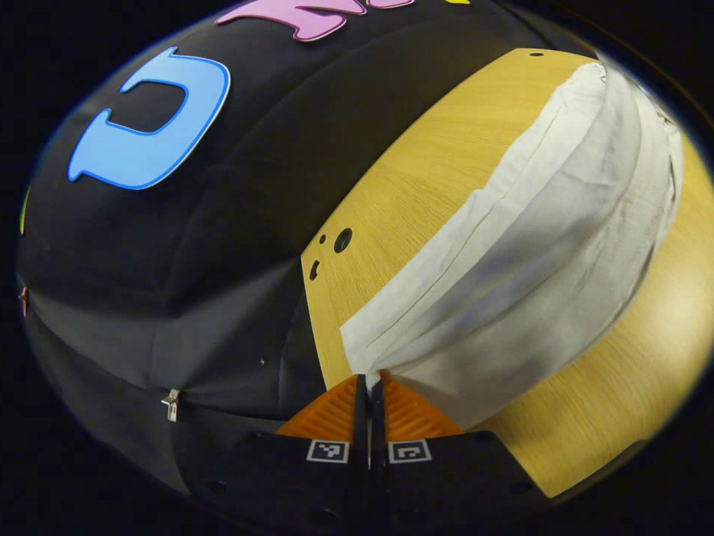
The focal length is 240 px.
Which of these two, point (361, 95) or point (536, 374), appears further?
point (361, 95)

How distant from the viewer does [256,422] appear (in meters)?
0.43

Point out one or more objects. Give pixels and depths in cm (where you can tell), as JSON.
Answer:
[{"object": "wooden table", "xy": [401, 178], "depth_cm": 40.1}, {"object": "trousers", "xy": [535, 246]}]

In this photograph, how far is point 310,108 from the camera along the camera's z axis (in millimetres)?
323

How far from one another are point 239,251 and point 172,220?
0.604 feet

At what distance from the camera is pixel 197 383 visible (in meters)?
0.42

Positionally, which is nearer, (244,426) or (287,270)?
(244,426)

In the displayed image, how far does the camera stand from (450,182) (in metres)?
0.30

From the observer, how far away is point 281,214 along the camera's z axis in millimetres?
495

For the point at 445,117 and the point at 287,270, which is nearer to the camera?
the point at 445,117

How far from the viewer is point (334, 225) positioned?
542mm

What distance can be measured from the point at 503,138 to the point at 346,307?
1.234 feet

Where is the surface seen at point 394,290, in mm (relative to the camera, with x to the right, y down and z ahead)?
(46, 32, 287)

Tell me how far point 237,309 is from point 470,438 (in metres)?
0.61

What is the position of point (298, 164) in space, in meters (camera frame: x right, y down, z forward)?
(-0.115, -0.227, 0.410)

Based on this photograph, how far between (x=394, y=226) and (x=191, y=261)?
0.43 metres

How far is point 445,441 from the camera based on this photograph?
59 mm

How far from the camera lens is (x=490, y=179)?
23.0cm
